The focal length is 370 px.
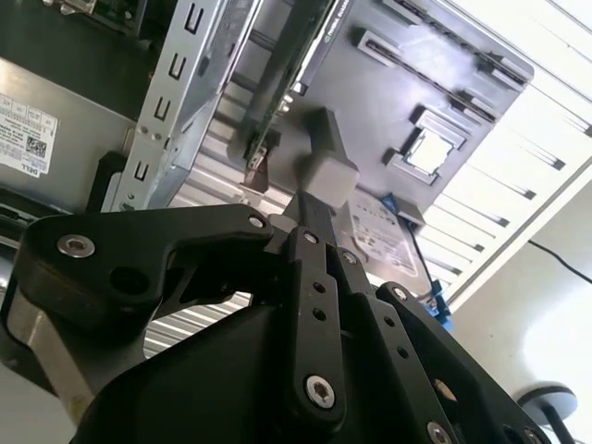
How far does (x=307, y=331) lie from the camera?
74mm

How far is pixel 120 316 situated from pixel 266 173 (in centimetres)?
23.4

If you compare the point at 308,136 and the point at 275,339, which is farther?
the point at 308,136

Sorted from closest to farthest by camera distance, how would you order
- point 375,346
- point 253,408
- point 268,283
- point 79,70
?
point 253,408 → point 375,346 → point 268,283 → point 79,70

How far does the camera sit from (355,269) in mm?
118

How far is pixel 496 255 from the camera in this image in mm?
434

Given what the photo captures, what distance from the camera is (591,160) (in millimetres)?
373

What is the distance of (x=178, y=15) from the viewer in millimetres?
158

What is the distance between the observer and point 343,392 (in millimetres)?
64

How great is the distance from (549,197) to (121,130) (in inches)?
16.64

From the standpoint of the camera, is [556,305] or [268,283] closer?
[268,283]

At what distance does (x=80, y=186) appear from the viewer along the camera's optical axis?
218mm

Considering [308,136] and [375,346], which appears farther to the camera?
[308,136]

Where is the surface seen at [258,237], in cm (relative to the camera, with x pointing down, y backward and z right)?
(0.5, -10.9, -1.1)

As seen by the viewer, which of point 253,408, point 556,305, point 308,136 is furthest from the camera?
point 556,305

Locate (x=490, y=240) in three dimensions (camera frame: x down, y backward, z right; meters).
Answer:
(0.023, -0.424, 0.228)

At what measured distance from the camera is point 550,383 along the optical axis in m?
1.79

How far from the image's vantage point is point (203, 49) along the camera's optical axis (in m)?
0.17

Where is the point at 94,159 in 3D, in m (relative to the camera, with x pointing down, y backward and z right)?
(-0.035, -0.208, -0.115)

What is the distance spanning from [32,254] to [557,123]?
42.8 centimetres

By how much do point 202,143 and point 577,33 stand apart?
348mm

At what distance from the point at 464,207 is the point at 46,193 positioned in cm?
38.3

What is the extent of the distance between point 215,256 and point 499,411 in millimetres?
77
